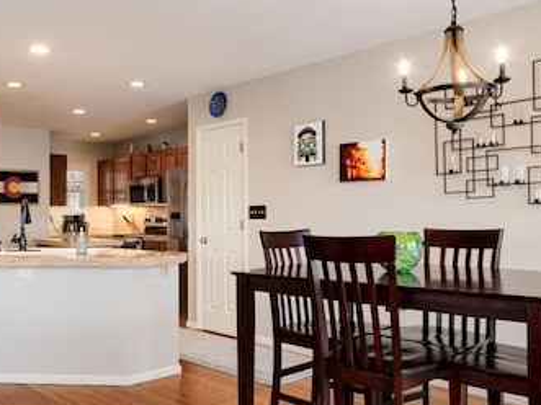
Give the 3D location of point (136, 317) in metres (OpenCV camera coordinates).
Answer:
(-0.89, 0.76, 3.83)

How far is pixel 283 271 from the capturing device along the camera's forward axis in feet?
9.07

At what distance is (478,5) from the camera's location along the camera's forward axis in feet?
12.1

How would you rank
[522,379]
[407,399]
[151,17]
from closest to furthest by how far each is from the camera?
[522,379] < [407,399] < [151,17]

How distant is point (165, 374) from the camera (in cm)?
398

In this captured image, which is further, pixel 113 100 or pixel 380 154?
pixel 113 100

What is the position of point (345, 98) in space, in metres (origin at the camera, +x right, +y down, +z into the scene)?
(0.53, -0.75, 4.52)

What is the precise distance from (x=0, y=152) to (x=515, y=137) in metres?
5.55

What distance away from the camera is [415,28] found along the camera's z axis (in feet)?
13.1

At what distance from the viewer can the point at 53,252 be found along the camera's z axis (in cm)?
420

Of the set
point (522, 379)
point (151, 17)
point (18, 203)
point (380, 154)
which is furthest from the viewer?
point (18, 203)

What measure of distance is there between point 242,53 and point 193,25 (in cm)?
70

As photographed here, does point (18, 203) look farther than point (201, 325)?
Yes

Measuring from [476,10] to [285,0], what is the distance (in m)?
1.16

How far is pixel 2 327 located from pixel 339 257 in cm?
256

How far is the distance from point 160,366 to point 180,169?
3231mm

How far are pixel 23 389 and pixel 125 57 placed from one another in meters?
2.43

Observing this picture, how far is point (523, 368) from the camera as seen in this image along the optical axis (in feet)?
7.06

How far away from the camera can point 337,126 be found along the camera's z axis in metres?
4.57

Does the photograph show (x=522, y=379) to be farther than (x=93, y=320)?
No

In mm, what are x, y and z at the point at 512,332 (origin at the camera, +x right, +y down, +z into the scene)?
(1414, 779, 3761)

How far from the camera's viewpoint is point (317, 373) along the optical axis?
267 centimetres

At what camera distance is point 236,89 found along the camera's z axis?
5.35 metres
